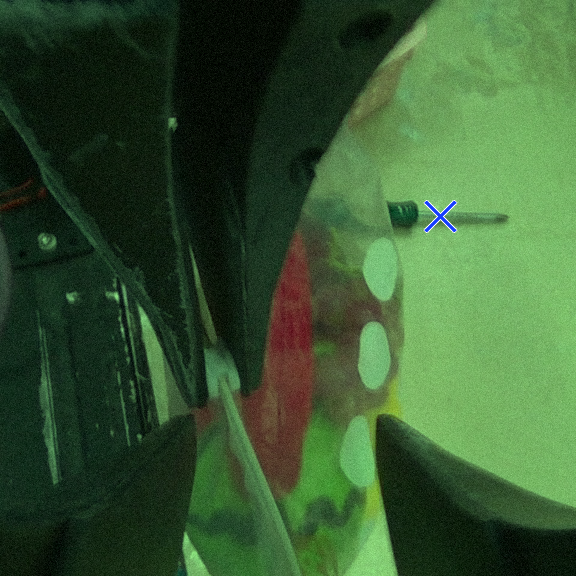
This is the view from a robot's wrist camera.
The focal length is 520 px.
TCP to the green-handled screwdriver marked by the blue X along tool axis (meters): 0.263
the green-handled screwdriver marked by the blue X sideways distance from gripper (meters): right by 0.124
